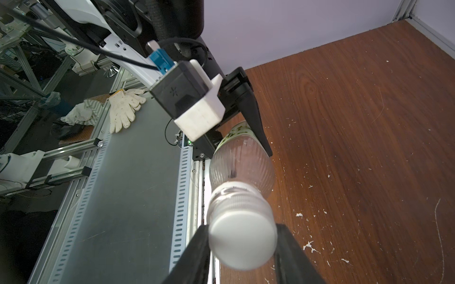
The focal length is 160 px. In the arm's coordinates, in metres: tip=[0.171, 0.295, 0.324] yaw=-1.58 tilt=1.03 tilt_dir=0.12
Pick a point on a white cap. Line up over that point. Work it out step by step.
White cap: pixel (242, 226)
Where the gripper would land: (236, 233)
Offset right in the image ≈ 0.006 m
Offset up in the image ≈ 0.003 m
Image right, in the arm's axes = (cos(yaw), sin(yaw)) = (cos(-1.58), sin(-1.58)) = (-0.009, -1.000)
Image up, in the arm's axes = (-sin(yaw), cos(yaw)) = (1.000, -0.009)
Move = offset right · image right + offset up · image up = 0.006 · (-0.009, -1.000) + 0.003 · (1.000, -0.009) = (0.003, -0.006) m
Target = tip + move = (0.171, 0.295) + (0.003, -0.006) = (0.174, 0.289) m
Length of the move = √(0.003² + (-0.006)²) = 0.007 m
Lined up before the move (within 0.02 m)? 0.007 < 0.02, so yes
